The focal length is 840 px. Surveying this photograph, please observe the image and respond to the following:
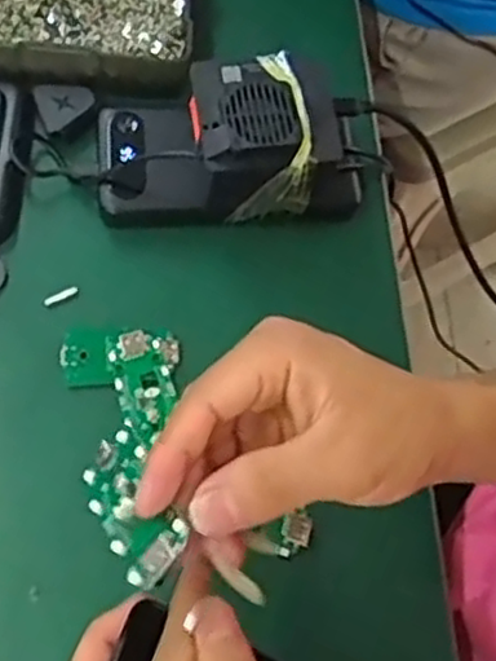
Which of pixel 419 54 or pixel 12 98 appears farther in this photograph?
pixel 419 54

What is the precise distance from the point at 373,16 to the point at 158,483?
1.652 feet

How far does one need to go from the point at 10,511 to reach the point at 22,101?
0.24 metres

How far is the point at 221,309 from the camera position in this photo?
0.49 metres

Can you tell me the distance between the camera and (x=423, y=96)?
749mm

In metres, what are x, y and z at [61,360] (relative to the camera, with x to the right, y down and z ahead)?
(-0.104, 0.016, 0.470)

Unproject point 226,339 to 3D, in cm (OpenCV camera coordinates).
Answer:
(-1.3, 0.4, 48.7)

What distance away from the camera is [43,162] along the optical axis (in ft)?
1.66

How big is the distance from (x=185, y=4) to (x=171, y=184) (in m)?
0.13

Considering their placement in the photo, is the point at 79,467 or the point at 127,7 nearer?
the point at 79,467

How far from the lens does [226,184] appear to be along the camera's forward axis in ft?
1.54

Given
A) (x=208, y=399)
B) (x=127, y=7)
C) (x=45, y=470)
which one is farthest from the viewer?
(x=127, y=7)

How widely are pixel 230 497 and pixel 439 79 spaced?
1.741 feet

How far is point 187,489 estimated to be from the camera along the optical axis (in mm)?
325

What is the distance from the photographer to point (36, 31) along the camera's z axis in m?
0.53

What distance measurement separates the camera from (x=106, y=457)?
34.9 cm

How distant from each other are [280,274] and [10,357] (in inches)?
6.45

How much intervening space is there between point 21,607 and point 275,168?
25.7 cm

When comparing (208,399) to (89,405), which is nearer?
(208,399)

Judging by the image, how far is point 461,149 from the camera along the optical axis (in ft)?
2.78

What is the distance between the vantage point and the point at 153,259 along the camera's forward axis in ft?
1.62

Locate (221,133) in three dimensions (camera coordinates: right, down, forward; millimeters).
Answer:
(-14, -105, 443)

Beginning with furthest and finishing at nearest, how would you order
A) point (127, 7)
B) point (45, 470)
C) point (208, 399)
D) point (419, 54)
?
point (419, 54), point (127, 7), point (45, 470), point (208, 399)
